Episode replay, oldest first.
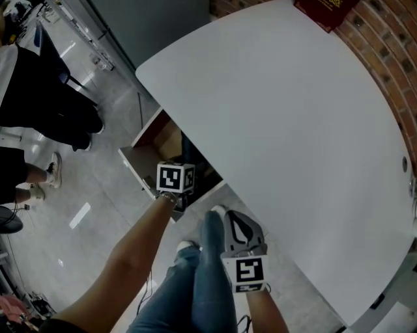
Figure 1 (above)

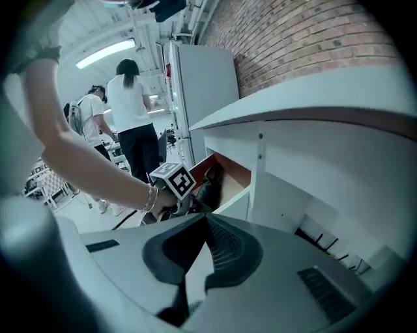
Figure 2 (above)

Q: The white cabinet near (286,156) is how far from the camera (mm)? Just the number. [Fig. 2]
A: 101
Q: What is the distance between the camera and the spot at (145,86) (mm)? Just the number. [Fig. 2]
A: 654
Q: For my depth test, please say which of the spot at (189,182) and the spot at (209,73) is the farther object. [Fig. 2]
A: spot at (209,73)
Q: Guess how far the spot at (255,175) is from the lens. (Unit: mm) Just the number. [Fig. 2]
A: 157
